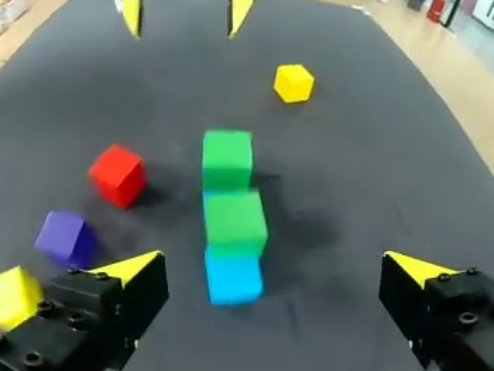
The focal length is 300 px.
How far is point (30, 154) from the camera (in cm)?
20.7
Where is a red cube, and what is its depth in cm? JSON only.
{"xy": [116, 172], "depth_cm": 18.7}
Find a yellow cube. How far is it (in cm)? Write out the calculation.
Position in the image: (295, 81)
Edges: (274, 83), (314, 83)
Apparent size = 314 - 274 = 40 px
Actual size ≈ 4.4 cm
Depth = focal length · actual size / apparent size = 300 · 4.4 / 40 = 33.0 cm
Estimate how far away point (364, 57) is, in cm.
45.4
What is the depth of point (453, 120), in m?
0.385
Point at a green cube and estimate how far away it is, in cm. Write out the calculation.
Position in the image: (226, 148)
Edges: (203, 160), (251, 160)
Apparent size = 251 - 203 = 48 px
Actual size ≈ 2.9 cm
Depth = focal length · actual size / apparent size = 300 · 2.9 / 48 = 18.1 cm
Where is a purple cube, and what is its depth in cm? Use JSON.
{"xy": [67, 240], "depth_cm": 14.3}
